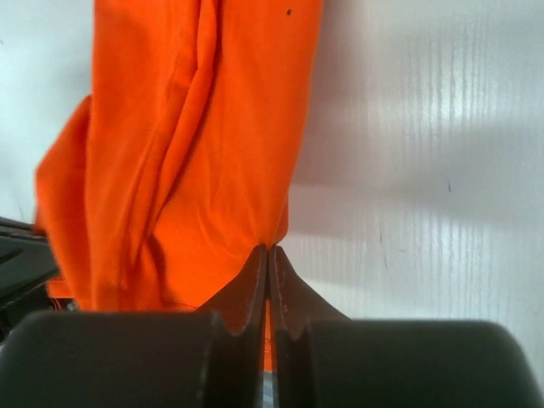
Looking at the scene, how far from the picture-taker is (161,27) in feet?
0.778

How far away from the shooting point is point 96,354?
1.21 inches

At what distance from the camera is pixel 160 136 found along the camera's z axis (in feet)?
0.777

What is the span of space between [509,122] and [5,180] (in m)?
0.585

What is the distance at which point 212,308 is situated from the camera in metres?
0.081

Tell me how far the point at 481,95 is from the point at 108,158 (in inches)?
8.69

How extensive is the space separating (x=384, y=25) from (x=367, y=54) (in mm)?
15

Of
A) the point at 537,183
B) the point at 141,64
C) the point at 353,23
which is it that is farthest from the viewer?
the point at 141,64

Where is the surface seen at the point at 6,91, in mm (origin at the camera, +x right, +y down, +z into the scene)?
(-315, -133, 415)

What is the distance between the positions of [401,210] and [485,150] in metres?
0.051

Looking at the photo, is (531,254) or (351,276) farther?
(351,276)

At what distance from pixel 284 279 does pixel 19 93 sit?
44.3 cm

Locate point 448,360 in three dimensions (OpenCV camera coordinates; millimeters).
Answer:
(15, 14, 30)

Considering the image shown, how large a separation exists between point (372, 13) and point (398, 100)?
0.046m

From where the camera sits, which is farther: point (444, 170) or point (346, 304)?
point (346, 304)

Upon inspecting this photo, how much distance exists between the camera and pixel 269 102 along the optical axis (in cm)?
19.1

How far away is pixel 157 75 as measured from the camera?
246 millimetres

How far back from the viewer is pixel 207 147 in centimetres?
23.1

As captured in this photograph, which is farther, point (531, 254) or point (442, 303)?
point (442, 303)

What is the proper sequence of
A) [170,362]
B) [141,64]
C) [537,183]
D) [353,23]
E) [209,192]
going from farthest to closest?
1. [141,64]
2. [209,192]
3. [353,23]
4. [537,183]
5. [170,362]

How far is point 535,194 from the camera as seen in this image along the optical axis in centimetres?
16.2

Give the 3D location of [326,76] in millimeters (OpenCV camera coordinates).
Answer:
(31, -72, 201)

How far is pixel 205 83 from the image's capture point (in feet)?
0.756
